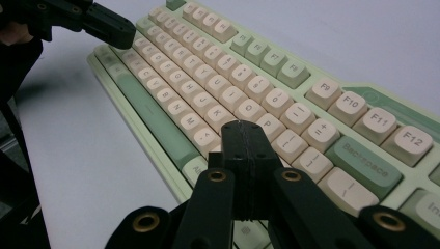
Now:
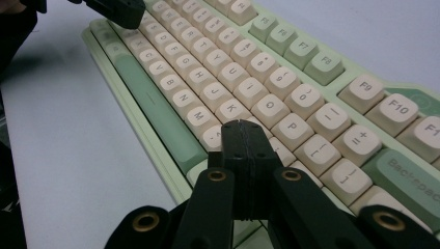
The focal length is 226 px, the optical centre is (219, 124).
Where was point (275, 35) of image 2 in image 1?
[251, 50]
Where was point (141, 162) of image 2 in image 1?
[144, 165]
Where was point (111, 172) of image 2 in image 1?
[118, 175]
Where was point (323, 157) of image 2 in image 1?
[292, 146]
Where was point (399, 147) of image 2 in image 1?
[352, 134]
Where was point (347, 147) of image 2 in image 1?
[311, 137]
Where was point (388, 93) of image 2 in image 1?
[344, 92]
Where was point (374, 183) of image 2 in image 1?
[334, 165]
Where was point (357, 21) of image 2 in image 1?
[326, 31]
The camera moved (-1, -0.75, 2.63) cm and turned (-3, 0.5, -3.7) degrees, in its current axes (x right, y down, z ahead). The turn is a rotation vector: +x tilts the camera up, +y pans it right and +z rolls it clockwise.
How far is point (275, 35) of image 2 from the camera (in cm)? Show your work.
Match in image 1: (251, 50)
Lens distortion: small
Without the rotation = (251, 50) rotated by (3, -0.5, 3.7) degrees = (255, 39)
Shift in x = 255 - 275 = -20 px
Pixels from centre = 255 - 219 = 36 px
Depth = (focal length * move right - pixels from centre * move ahead) / shift = (226 * (-1) - 36 * 2.63) / (-20) = (-226 - 94.68) / (-20) = -320.68 / (-20) = 16.0 cm
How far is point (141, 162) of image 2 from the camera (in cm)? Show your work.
Match in image 1: (144, 165)
Lens distortion: small
Without the rotation = (144, 165) rotated by (3, -0.5, 3.7) degrees = (140, 148)
Shift in y = 148 - 162 = -14 px
Pixels from centre = 148 - 124 = 24 px
Depth = (focal length * move down - pixels from centre * move ahead) / shift = (226 * (-0.75) - 24 * 2.63) / (-14) = (-169.5 - 63.12) / (-14) = -232.62 / (-14) = 16.6 cm
